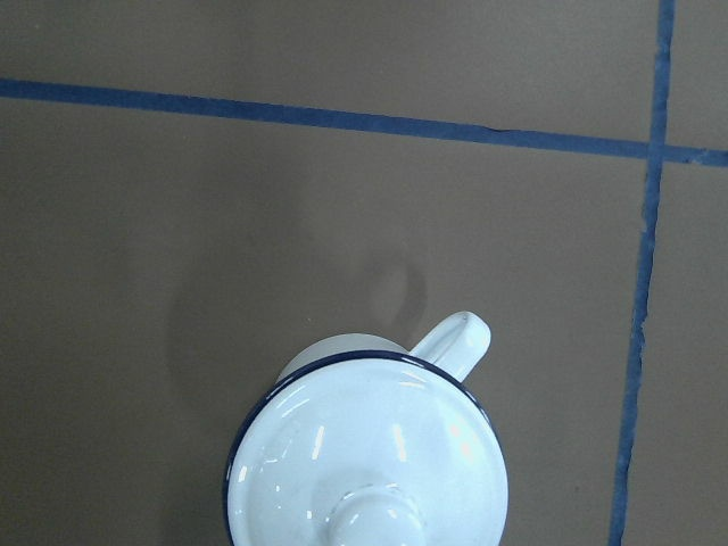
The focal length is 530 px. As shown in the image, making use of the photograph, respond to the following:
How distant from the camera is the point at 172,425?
29.7 centimetres

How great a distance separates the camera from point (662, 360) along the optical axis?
1.032 ft

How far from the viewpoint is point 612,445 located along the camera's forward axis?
31.5 centimetres

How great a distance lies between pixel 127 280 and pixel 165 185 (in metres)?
0.056

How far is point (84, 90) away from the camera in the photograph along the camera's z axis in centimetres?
28.7

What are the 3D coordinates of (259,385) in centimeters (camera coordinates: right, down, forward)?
(-5.9, 6.2, 30.0)

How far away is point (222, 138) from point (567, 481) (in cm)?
28.3

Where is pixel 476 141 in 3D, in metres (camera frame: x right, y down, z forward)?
(0.064, -0.076, 0.302)

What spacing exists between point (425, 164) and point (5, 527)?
313 millimetres

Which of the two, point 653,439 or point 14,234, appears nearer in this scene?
point 14,234

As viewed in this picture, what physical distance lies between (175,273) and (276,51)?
13.5 cm

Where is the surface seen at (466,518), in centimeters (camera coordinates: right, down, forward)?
(3.7, 8.8, 19.2)

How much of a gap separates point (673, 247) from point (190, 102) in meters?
0.291

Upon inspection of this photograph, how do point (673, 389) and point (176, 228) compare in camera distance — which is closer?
point (176, 228)

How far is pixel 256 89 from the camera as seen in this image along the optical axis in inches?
11.53

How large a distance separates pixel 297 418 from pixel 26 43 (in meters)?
0.256

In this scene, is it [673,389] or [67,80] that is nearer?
[67,80]

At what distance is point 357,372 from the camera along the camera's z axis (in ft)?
0.622

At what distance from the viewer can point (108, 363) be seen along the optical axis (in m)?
0.293

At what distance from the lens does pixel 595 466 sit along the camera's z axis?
315mm

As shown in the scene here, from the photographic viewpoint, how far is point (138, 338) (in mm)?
294
